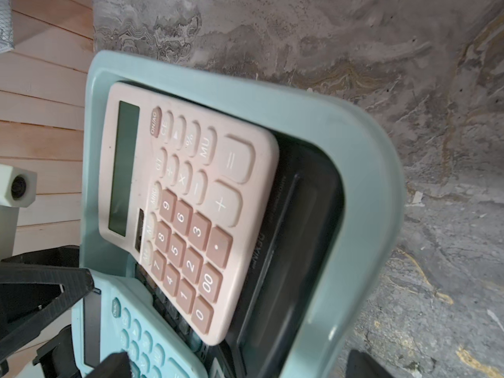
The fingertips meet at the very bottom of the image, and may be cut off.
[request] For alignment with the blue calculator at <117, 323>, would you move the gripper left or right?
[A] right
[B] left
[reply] [B]
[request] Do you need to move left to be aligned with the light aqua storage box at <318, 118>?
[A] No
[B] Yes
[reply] [A]
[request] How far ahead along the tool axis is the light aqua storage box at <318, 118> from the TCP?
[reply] 2.1 centimeters
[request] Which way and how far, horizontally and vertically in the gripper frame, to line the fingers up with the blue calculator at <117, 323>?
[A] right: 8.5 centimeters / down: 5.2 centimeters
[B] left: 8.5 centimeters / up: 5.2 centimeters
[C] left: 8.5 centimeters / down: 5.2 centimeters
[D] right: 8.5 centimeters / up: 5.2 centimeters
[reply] [C]
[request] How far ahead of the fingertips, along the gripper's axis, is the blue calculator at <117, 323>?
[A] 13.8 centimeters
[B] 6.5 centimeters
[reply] [B]
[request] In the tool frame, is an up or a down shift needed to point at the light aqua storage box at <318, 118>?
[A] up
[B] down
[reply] [A]
